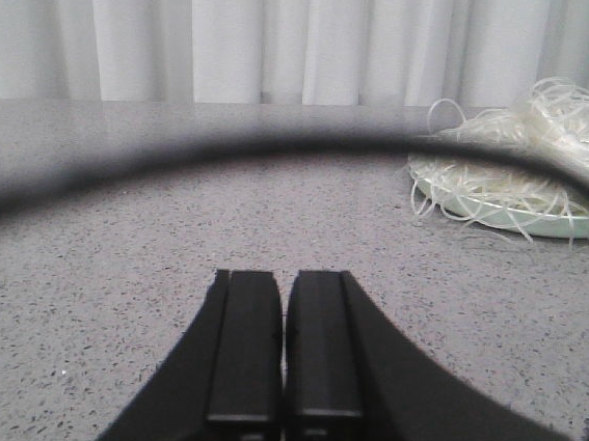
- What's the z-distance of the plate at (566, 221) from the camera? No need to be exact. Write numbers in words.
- Thirteen inches.
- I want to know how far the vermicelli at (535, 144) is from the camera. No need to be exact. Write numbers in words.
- Fourteen inches.
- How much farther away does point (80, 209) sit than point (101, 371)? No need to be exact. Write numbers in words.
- Six inches.
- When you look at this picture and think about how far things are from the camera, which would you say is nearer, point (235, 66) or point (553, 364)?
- Point (553, 364).
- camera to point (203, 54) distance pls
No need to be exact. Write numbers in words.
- Twenty-six inches.
